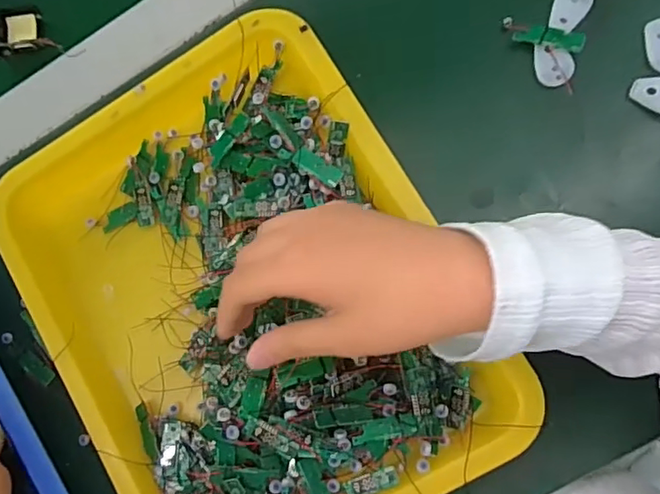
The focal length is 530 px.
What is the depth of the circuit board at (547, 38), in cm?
34.6
